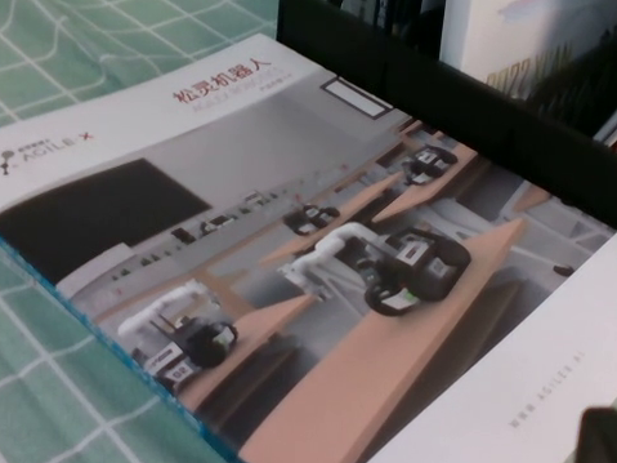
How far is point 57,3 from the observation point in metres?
0.57

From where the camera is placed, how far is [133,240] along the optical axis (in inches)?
12.52

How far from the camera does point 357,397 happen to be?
263 mm

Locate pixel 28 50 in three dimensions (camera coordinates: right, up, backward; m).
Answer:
(-0.183, 0.118, -0.518)

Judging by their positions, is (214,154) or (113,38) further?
(113,38)

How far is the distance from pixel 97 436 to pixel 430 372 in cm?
13.1

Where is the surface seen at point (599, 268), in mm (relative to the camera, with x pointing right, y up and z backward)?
(120, -15, -321)

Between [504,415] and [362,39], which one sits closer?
[504,415]

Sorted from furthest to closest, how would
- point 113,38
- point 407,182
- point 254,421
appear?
point 113,38
point 407,182
point 254,421

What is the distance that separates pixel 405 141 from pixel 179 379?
17.9cm

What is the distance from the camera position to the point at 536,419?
26.0cm

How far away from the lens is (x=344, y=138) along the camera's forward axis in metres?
0.39

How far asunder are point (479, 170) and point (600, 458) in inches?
10.99

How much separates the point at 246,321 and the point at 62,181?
0.379 feet

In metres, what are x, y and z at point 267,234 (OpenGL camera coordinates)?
(-0.017, -0.001, -0.327)

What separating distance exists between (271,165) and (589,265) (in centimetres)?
14.7

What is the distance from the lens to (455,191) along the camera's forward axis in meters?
0.36

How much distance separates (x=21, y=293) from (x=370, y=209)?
0.16 m

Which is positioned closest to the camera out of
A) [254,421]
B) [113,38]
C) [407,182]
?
[254,421]

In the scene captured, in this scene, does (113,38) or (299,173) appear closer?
(299,173)

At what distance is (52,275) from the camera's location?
0.30 metres

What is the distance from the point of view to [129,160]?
36.0 centimetres

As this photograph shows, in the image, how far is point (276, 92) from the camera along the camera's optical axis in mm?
417
